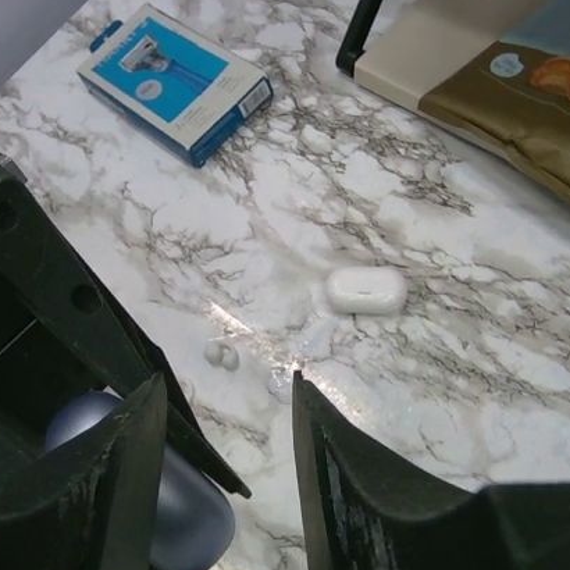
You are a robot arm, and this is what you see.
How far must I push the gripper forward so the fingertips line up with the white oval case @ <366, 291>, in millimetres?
222 mm.
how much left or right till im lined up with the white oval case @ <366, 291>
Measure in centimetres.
Right by 10.2 cm.
